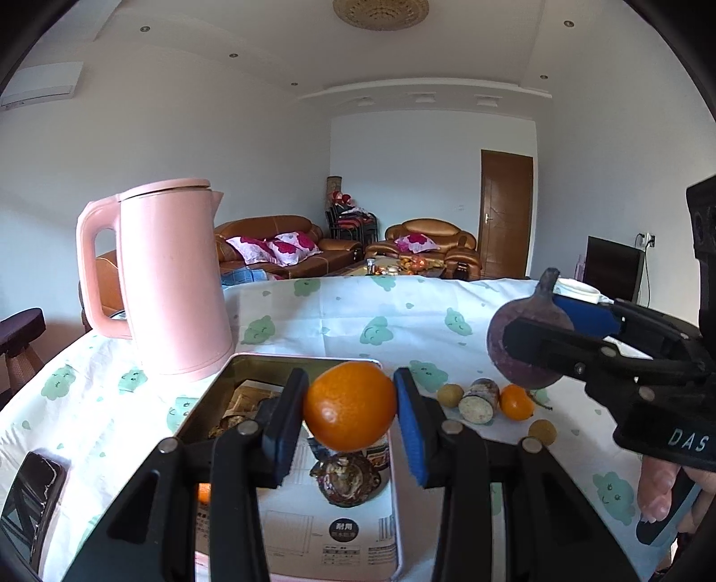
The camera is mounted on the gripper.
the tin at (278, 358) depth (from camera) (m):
0.259
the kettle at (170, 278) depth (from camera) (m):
0.243
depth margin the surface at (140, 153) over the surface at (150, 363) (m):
1.308
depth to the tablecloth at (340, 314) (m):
0.426
